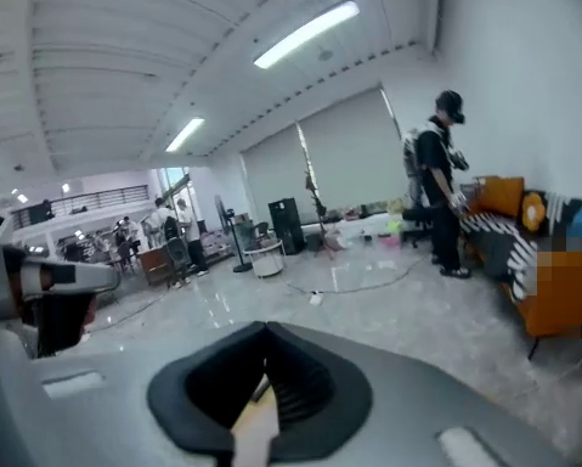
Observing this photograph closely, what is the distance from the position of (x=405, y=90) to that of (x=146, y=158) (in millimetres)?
4972

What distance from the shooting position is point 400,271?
182.8cm

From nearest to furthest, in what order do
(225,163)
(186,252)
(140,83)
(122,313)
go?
(140,83) < (122,313) < (186,252) < (225,163)

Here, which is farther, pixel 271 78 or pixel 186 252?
pixel 186 252

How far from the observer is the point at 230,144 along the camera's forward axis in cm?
416.8

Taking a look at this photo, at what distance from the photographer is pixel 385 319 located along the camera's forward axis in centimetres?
122.2

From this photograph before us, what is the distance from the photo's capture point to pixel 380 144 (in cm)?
282.8

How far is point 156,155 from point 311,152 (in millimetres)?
3534

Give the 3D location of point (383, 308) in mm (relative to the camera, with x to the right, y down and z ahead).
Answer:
(750, 591, 1354)

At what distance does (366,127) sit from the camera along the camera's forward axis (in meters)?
2.841

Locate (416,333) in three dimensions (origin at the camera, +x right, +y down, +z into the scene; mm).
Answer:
(819, 634, 992)

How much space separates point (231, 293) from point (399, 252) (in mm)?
2302

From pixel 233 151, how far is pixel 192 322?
399.0 centimetres

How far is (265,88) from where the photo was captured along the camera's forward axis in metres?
2.497

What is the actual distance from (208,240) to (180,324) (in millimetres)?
2991

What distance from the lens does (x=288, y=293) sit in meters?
1.976

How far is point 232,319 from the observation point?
1.622m

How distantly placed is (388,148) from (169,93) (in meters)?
3.448

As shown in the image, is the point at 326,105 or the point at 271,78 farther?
the point at 326,105

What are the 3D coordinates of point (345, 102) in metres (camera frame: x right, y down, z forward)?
(1.033, -2.315, 2.840)

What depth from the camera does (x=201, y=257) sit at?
10.936 ft

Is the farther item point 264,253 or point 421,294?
point 264,253

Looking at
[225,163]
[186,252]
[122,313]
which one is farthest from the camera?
[225,163]
